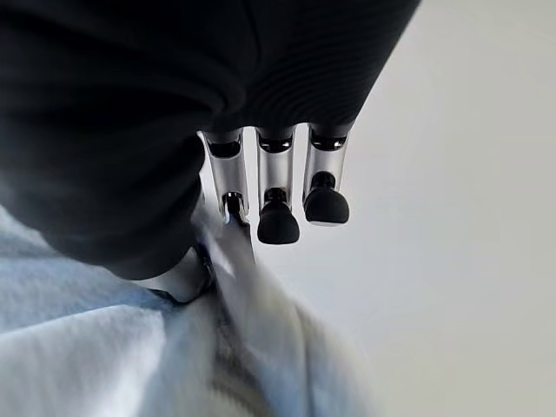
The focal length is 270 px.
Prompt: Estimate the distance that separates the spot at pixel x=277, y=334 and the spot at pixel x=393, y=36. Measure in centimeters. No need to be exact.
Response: That's roughly 11 centimeters.

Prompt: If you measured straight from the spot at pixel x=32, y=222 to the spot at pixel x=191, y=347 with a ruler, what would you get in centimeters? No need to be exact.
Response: It comes to 9 centimeters.

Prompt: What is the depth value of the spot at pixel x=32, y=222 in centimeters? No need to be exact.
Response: Approximately 6 centimeters.

